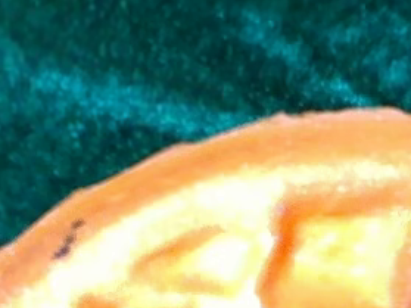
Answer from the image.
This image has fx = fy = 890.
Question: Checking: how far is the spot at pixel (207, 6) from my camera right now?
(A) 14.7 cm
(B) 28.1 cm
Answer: A

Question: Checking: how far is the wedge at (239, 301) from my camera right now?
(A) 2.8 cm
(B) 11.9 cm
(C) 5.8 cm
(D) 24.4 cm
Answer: B

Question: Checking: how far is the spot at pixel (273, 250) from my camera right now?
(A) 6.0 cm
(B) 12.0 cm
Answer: B

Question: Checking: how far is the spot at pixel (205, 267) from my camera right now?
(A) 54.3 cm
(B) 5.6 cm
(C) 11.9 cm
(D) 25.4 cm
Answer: C

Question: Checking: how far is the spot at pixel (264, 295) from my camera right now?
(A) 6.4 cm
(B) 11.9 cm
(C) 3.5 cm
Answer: B

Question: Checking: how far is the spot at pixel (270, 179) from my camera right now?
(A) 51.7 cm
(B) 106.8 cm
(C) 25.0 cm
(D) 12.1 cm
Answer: D

